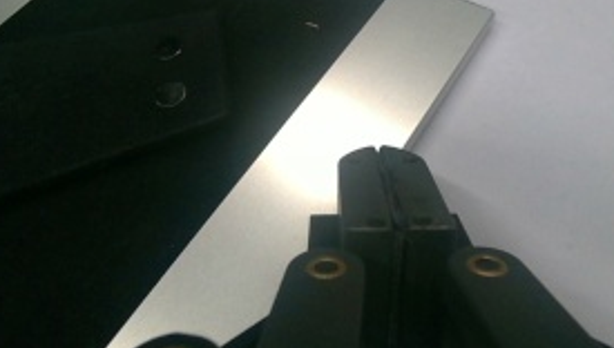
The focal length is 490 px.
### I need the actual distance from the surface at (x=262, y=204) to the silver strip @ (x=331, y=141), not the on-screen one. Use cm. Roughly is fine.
2cm

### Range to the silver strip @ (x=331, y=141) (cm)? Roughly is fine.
12cm

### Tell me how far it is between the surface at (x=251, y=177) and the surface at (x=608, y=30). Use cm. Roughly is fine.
11cm

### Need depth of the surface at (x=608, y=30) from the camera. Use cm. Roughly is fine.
13cm

